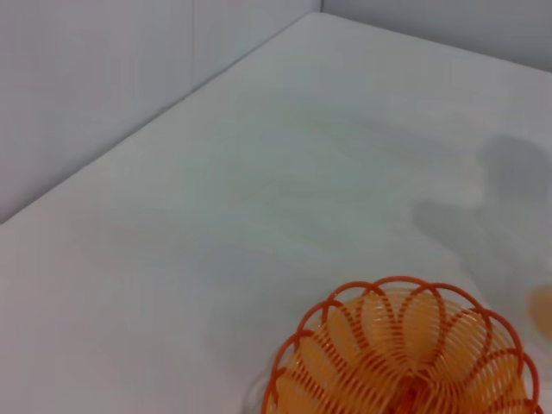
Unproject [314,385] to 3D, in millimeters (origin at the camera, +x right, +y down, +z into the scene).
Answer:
(26, 103, 308)

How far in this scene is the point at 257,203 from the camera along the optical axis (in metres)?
0.458

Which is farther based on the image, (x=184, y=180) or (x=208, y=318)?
(x=184, y=180)

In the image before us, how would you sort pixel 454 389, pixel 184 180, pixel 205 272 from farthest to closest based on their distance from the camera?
pixel 184 180
pixel 205 272
pixel 454 389

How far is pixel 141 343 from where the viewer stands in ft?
1.100

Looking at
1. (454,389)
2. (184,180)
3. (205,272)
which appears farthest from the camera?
(184,180)

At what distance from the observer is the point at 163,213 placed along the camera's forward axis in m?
0.433

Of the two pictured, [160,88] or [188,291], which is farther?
[160,88]

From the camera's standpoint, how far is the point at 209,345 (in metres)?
0.341

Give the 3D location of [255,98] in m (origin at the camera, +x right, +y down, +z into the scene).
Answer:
(-0.017, -0.127, 0.604)

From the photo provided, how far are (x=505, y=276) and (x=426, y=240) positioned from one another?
67mm

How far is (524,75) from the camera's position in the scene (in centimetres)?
75.1

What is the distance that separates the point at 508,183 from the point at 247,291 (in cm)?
30.8

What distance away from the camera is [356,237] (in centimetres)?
43.9

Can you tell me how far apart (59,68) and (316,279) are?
0.255 meters

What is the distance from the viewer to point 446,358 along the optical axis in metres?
0.333

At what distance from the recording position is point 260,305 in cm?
37.1

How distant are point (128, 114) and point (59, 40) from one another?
0.117 meters

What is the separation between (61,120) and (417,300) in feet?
1.010

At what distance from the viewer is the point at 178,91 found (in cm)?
57.0

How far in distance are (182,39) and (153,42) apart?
0.162 feet

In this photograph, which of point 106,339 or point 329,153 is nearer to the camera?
point 106,339

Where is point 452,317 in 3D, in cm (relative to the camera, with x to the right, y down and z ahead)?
(11.6, 6.9, 33.8)
